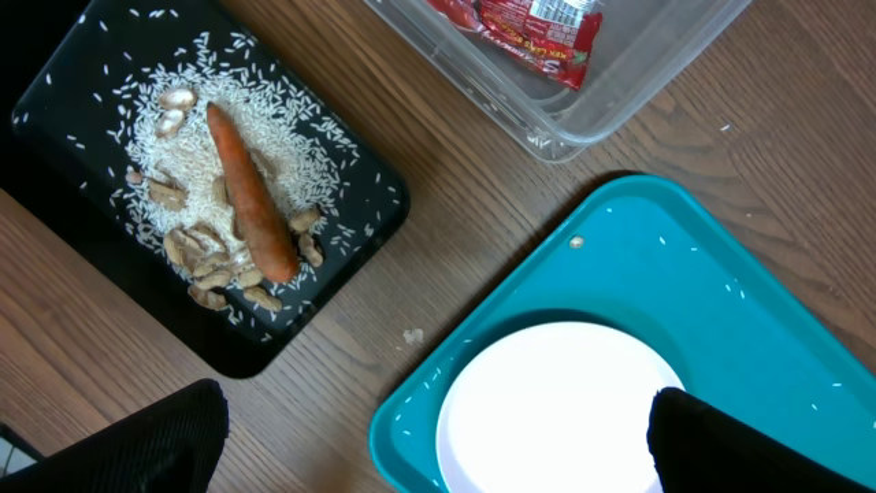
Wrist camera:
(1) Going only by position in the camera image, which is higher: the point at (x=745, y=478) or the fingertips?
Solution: the fingertips
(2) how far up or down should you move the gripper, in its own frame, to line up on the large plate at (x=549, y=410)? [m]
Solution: down 0.184m
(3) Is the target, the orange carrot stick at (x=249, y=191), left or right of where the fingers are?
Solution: left
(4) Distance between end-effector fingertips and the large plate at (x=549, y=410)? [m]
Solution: roughly 0.267m
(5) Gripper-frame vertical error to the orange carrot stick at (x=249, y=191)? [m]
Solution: down 0.025m
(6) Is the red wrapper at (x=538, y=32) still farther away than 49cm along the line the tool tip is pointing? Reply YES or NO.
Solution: NO
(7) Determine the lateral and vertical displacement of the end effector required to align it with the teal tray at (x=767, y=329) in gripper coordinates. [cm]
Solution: right 23.9cm, then down 12.2cm
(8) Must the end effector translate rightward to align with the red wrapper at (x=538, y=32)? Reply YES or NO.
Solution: YES
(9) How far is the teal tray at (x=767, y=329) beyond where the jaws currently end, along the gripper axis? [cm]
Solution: roughly 19.2cm
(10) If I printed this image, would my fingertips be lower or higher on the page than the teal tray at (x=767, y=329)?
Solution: lower
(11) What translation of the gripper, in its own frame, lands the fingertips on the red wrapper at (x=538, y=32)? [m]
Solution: right 0.061m, then up 0.072m, then forward 0.234m
